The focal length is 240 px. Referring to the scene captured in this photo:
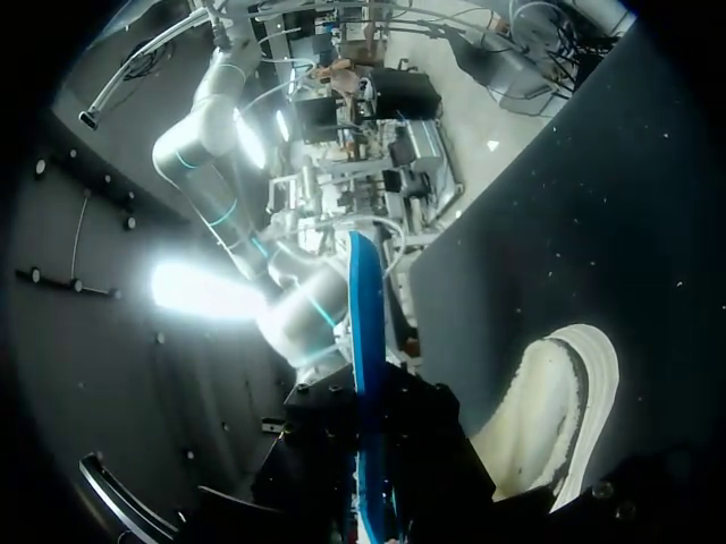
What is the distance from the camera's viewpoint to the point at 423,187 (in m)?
2.08

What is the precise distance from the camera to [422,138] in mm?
1649

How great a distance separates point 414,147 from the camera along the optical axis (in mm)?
1648

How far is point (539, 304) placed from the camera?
179 mm

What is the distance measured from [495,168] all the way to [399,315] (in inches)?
40.49

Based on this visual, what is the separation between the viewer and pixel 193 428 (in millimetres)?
1953

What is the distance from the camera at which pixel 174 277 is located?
170.6 centimetres

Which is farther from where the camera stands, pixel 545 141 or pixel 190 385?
pixel 190 385

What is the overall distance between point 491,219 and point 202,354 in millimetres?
3551

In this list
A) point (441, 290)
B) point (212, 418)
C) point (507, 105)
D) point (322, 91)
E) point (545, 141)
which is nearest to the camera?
point (545, 141)

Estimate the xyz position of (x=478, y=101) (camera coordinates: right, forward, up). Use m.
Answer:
(0.679, 1.082, 1.121)

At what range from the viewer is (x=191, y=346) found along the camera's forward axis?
2.37 metres

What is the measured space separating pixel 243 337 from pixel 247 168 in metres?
3.47

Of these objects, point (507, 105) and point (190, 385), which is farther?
point (190, 385)

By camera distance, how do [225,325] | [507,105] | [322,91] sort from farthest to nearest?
1. [322,91]
2. [225,325]
3. [507,105]

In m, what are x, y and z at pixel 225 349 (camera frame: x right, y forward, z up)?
(-2.314, 3.209, -1.119)

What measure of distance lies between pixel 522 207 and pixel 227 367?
4.13 m

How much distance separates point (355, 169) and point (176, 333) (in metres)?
2.75

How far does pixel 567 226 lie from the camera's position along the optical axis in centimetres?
13.2

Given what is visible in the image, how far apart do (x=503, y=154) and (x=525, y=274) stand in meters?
1.24

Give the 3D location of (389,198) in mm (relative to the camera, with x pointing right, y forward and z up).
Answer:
(267, 3134, 1100)

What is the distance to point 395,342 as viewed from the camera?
127.0cm
